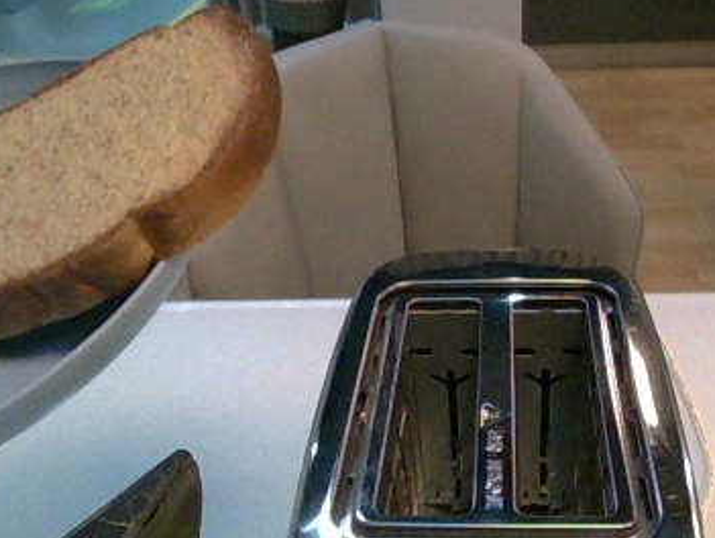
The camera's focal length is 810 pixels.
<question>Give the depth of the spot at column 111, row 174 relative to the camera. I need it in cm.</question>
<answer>25.0 cm</answer>
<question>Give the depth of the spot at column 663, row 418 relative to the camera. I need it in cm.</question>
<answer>32.3 cm</answer>
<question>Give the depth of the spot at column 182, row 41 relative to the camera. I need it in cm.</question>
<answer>28.0 cm</answer>
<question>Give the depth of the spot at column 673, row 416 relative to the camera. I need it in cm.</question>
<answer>32.5 cm</answer>
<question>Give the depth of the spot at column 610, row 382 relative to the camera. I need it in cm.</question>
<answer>34.8 cm</answer>
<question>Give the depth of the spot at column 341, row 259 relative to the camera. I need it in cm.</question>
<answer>93.9 cm</answer>
